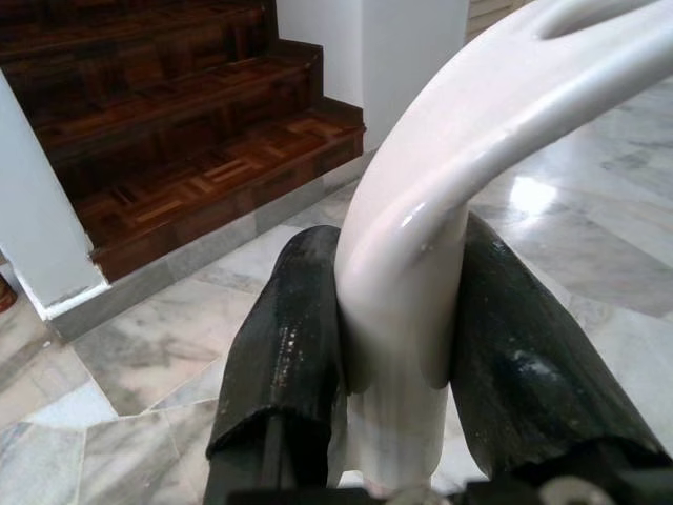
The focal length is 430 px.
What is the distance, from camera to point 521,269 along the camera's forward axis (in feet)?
0.23

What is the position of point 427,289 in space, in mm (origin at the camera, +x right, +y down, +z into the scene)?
(13, 6, 60)

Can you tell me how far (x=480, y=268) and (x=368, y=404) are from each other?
0.03m

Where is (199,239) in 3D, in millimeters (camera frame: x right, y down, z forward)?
(-359, -19, 1109)

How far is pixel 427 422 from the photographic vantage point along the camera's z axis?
3.47 inches

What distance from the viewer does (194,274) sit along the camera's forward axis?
1.14 metres

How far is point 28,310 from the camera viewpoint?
105.4cm

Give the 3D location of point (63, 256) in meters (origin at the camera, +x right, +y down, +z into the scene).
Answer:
(-0.574, 0.020, 0.888)

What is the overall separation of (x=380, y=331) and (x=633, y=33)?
6.0cm

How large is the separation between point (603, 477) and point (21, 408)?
1.06 m

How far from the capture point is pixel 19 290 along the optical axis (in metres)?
1.09

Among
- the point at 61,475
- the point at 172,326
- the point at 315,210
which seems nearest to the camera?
the point at 61,475

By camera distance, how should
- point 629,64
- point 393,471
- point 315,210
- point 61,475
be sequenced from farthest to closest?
point 315,210 > point 61,475 > point 393,471 > point 629,64

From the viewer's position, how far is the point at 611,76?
0.221 feet

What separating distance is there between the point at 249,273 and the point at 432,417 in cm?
107.1

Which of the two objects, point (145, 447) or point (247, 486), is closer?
point (247, 486)

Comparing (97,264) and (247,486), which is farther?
(97,264)

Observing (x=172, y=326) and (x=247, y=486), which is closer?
(x=247, y=486)

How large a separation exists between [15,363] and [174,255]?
1.324 ft

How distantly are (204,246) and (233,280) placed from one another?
0.402ft

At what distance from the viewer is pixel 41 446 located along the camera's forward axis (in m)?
0.79

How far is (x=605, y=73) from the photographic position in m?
0.07

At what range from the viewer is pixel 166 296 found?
107.1 cm
